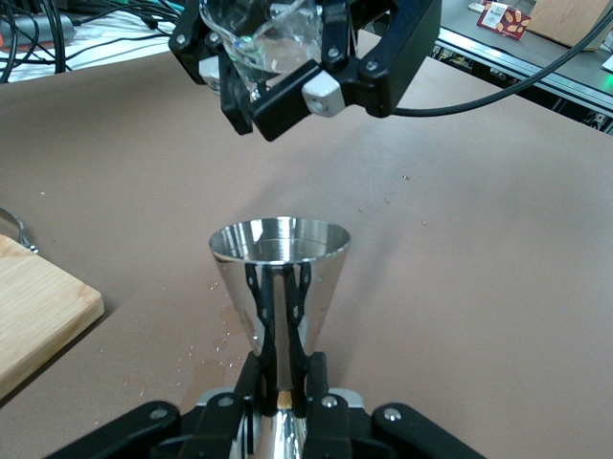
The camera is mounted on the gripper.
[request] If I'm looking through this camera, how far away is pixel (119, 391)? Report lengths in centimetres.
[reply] roughly 20.5 centimetres
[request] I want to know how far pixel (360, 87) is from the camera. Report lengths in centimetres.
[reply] roughly 17.5 centimetres
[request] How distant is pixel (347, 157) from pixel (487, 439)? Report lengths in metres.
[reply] roughly 0.335 metres
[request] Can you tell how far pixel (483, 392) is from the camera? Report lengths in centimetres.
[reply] roughly 26.7 centimetres
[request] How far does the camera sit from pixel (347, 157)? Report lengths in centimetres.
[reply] roughly 47.3 centimetres
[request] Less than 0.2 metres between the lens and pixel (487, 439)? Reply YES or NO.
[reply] NO
